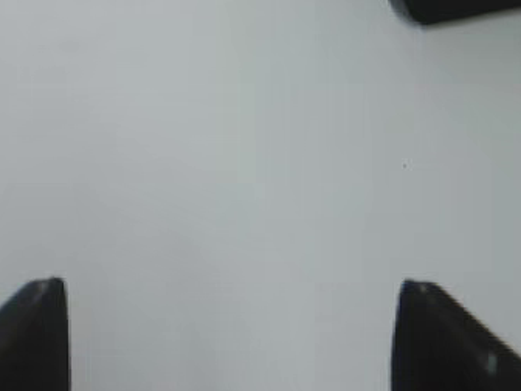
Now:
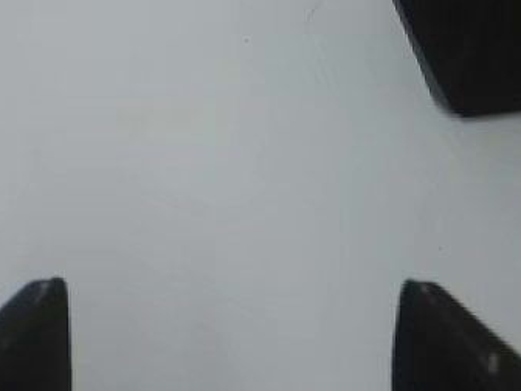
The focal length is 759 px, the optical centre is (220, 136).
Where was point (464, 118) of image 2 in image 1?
[424, 26]
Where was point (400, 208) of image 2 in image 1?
[364, 127]
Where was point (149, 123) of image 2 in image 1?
[97, 53]
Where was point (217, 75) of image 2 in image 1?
out of view
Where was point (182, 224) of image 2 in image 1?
[139, 159]
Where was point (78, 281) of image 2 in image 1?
[35, 228]
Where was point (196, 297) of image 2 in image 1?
[159, 235]
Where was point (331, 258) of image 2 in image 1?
[295, 184]
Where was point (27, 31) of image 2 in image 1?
out of view
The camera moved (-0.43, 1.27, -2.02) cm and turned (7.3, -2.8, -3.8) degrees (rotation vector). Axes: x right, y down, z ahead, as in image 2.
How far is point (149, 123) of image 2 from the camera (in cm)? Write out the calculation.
In image 1: (97, 53)
Lens distortion: small
Without the rotation = (97, 53) rotated by (-7.3, 2.8, 3.8) degrees = (138, 144)
Disparity in y = 144 - 123 = 21 px
Pixels from centre = 144 - 136 = 8 px
Depth = (focal length × move down - pixels from centre × move ahead) / disparity = (759 × 1.27 - 8 × (-2.02)) / 21 = (963.93 - (-16.16)) / 21 = 980.09 / 21 = 46.7 cm
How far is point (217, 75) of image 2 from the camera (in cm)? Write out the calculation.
In image 1: out of view, so can't triangulate
Depth by eye ≈ 48.5 cm
